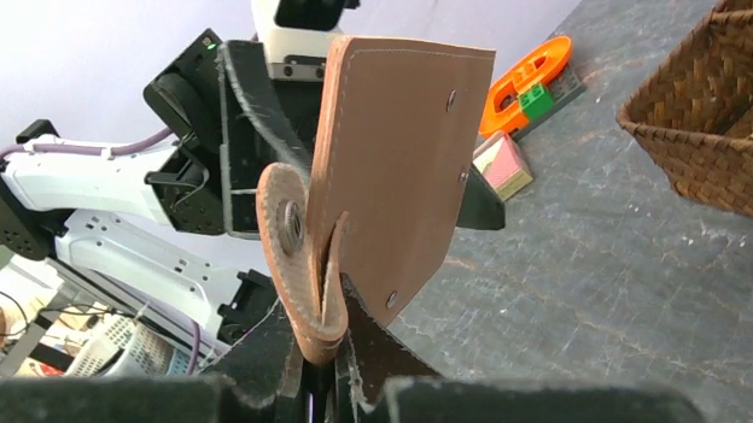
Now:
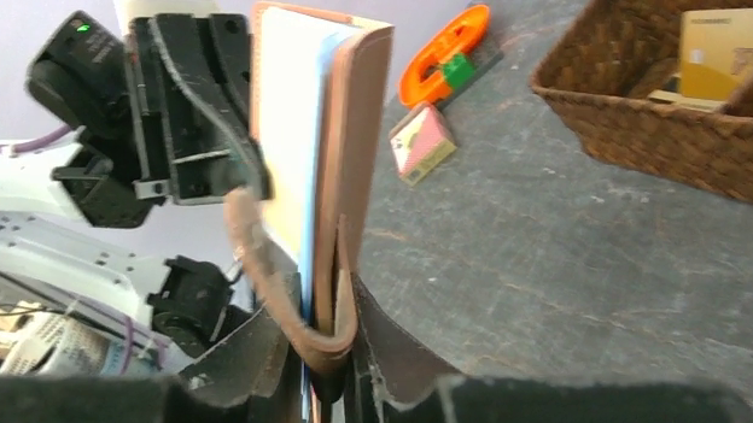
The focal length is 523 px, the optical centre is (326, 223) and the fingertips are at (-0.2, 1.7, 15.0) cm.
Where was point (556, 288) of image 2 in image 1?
[640, 330]
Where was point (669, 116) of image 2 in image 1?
out of view
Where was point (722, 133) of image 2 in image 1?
out of view
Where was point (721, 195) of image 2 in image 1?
out of view
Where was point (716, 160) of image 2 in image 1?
out of view
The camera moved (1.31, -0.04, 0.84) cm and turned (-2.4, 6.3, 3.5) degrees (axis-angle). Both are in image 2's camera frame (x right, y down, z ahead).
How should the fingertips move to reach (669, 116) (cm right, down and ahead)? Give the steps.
Same point in image 1: out of view, so can't triangulate
Estimated depth ≈ 25.9 cm
Right of the camera ≈ 17.1 cm
Down from the camera ≈ -5.4 cm
Offset = (right, down, depth) − fingertips = (17.1, -5.4, 25.9) − (-0.2, 1.7, 15.0) = (17.3, -7.1, 10.9) cm
Between the fingers? no
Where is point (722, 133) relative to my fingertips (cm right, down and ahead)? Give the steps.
Same point in image 1: out of view, so can't triangulate
Estimated depth ≈ 23.3 cm
Right of the camera ≈ 17.8 cm
Down from the camera ≈ -4.1 cm
Offset = (right, down, depth) − fingertips = (17.8, -4.1, 23.3) − (-0.2, 1.7, 15.0) = (18.0, -5.8, 8.3) cm
Between the fingers? no
